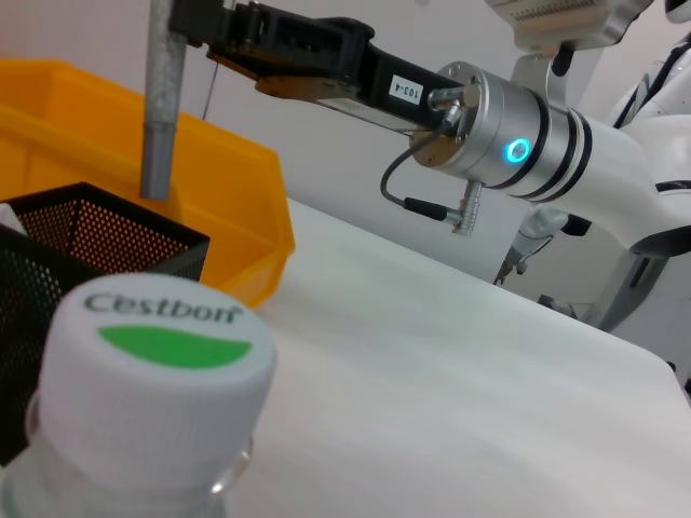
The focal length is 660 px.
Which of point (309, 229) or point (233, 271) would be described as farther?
point (309, 229)

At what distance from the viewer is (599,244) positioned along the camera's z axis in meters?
2.209

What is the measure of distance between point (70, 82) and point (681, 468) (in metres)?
0.530

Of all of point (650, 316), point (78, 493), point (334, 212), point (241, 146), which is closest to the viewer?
point (78, 493)

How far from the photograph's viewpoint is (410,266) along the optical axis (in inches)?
27.76

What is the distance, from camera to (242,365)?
0.091 m

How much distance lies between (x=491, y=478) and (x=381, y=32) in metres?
0.508

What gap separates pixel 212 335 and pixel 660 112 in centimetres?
183.0

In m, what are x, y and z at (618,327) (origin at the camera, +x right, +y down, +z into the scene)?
(0.820, 0.192, 1.948)

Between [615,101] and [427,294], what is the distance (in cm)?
178.3

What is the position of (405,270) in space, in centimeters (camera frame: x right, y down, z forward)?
(7.0, 0.8, 68.5)

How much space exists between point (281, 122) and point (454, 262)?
267mm

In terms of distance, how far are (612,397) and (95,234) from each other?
45.2 cm

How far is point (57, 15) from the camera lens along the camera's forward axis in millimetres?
651

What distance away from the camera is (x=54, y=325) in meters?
0.089

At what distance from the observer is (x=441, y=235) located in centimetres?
78.6

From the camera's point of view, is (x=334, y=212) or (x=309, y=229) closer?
(x=309, y=229)

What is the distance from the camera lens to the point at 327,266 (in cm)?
62.8

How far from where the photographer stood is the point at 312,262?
24.46 inches

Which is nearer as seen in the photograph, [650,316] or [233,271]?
[233,271]

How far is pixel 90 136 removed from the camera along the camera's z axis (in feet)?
1.565

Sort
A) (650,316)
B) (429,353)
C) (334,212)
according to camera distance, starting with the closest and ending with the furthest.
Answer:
(429,353) → (334,212) → (650,316)

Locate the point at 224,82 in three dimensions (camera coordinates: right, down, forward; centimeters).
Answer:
(-13.6, -21.5, 78.9)
